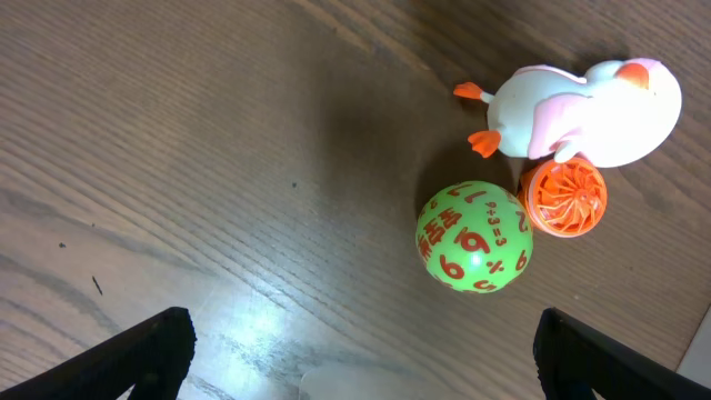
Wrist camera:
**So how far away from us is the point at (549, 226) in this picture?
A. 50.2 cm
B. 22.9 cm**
B

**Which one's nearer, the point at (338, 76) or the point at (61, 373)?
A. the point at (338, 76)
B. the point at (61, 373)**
B

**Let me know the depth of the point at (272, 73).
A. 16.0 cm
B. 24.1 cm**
B

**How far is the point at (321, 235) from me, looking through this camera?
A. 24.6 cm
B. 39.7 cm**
A

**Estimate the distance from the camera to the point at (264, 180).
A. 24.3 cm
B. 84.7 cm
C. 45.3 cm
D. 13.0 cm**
A

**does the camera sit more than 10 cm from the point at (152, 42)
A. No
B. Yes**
B

